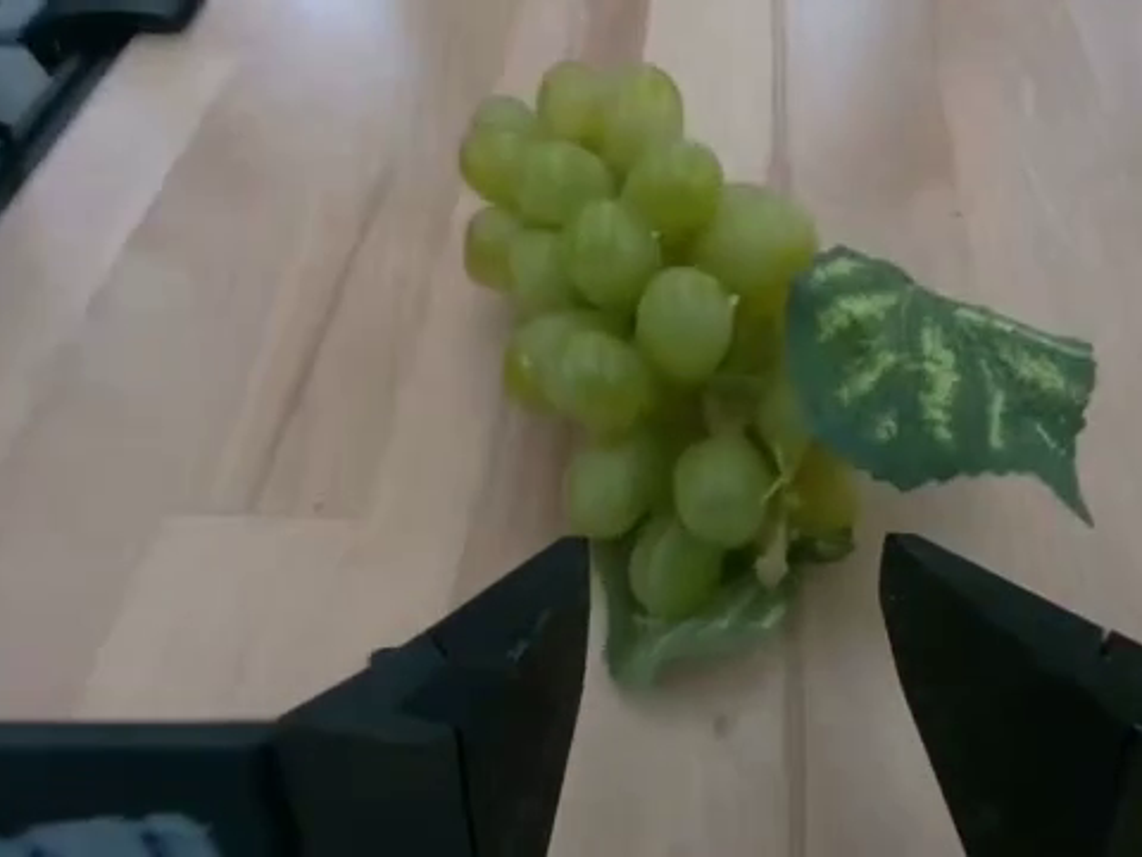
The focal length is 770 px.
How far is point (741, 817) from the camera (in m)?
0.132
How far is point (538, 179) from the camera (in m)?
0.142
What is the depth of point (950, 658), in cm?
8.5
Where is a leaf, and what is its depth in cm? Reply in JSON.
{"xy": [945, 391], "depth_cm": 11.0}
